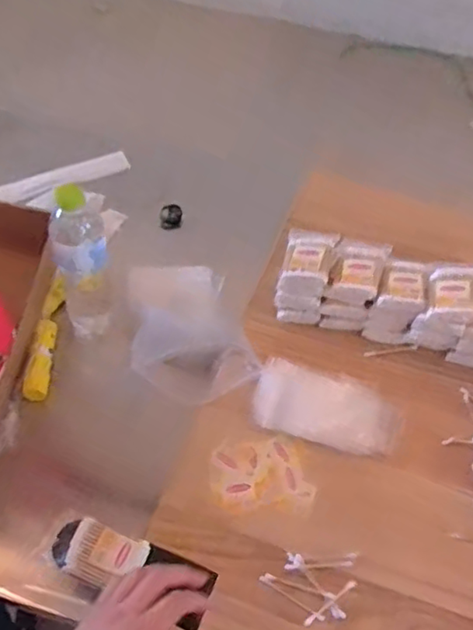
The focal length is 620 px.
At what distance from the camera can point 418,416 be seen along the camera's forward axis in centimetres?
75.6

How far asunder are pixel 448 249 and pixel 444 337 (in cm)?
58.7

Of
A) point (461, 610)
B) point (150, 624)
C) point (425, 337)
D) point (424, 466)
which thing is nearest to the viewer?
point (150, 624)

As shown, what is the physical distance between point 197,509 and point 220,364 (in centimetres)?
20.7

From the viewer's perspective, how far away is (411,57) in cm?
179.5

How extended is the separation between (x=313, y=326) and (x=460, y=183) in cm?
105.6

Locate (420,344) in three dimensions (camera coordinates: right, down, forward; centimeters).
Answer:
(24.1, 4.0, 80.5)

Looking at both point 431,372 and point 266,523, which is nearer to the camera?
point 266,523

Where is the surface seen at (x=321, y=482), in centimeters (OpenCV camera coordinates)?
(9.7, 19.3, 69.1)

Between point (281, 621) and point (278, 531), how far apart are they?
0.093 meters

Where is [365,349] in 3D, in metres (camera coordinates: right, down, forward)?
(0.172, 0.048, 0.819)

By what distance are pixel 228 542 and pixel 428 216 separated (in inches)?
40.61

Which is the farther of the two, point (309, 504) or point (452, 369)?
point (452, 369)

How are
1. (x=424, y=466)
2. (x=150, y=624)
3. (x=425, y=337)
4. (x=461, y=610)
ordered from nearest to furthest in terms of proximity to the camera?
(x=150, y=624)
(x=461, y=610)
(x=424, y=466)
(x=425, y=337)

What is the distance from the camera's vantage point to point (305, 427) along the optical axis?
723 mm

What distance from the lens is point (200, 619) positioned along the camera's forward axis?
0.590m

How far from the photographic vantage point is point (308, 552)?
2.084 ft

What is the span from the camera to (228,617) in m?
0.594

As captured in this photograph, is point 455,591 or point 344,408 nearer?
point 455,591

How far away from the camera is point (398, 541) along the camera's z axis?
65.0 cm

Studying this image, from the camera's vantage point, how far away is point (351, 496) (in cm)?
68.1

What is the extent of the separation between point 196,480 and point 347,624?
0.713 ft

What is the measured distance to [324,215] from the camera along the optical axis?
4.146 ft
